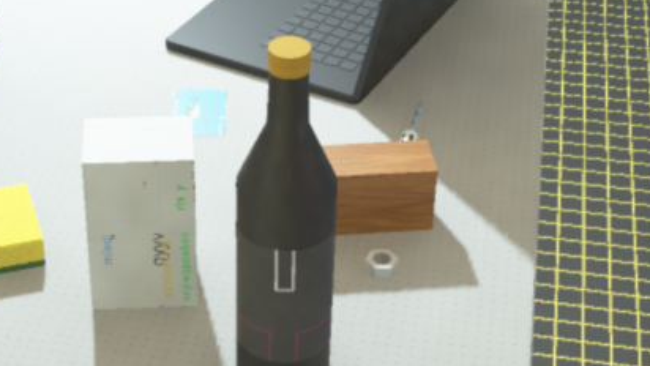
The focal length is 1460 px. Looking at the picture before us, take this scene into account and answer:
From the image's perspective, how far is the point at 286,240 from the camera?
1.069 metres

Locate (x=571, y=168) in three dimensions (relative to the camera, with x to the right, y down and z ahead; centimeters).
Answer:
(49.1, -3.0, 295.4)

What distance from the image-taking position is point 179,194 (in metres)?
1.179

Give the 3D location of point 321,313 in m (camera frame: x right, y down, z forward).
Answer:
(-0.003, 0.100, 1.127)

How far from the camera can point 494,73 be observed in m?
1.576

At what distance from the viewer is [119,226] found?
1191 mm

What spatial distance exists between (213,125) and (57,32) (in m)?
0.261

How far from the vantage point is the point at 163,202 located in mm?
1182

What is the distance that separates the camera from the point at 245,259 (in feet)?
3.601

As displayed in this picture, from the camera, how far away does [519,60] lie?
1.599 metres

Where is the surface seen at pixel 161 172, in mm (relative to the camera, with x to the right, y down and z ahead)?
(-130, -8, 1165)

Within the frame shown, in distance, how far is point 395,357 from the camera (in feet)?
3.964

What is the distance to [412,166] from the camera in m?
1.314

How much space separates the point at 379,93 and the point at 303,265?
18.93 inches
